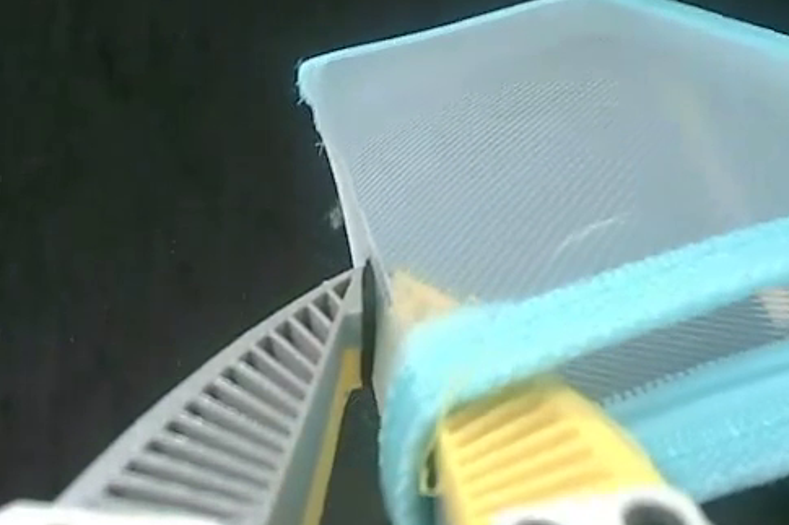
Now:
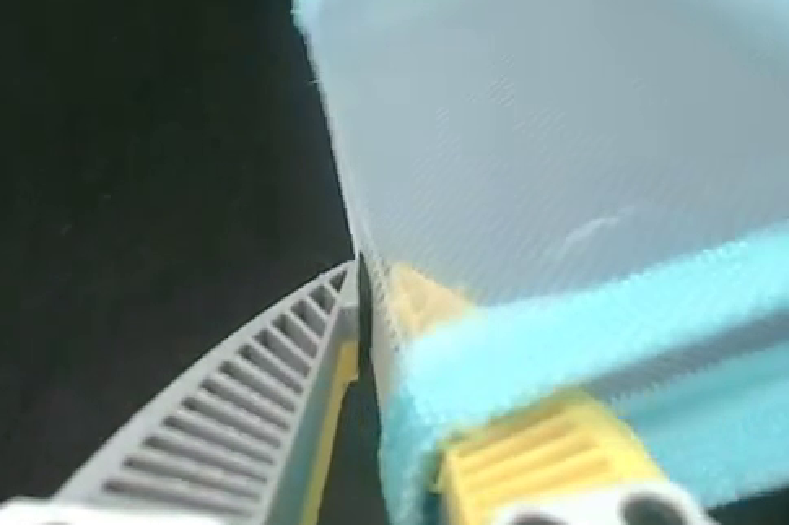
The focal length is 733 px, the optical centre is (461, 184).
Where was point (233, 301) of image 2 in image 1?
[168, 372]
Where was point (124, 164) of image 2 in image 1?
[38, 265]
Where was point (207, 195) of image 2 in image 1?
[123, 276]
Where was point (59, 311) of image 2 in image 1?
[3, 419]
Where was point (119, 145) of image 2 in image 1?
[30, 247]
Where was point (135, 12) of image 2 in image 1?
[21, 118]
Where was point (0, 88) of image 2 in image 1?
out of view
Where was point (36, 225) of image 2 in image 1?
out of view
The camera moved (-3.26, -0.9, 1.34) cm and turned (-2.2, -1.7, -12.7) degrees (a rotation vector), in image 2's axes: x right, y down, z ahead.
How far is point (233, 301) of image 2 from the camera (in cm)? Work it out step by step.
In image 1: (168, 372)
Lens distortion: small
Corrected for the turn = (168, 372) rotated by (2.2, 1.7, 12.7) degrees = (165, 275)
Parallax in x = 165 − 233 = -68 px
Pixels from centre = 165 − 461 = -296 px
Depth = (focal length × move right − pixels from centre × move ahead) / parallax = (733 × (-3.26) − (-296) × 1.34) / (-68) = (-2389.58 − (-396.64)) / (-68) = -1992.94 / (-68) = 29.3 cm
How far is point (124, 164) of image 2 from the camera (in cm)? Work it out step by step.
In image 1: (38, 265)
Lens distortion: small
Corrected for the turn = (38, 265) rotated by (2.2, 1.7, 12.7) degrees = (63, 145)
Parallax in x = 63 − 124 = -61 px
Pixels from centre = 63 − 461 = -398 px
Depth = (focal length × move right − pixels from centre × move ahead) / parallax = (733 × (-3.26) − (-398) × 1.34) / (-61) = (-2389.58 − (-533.32)) / (-61) = -1856.26 / (-61) = 30.4 cm
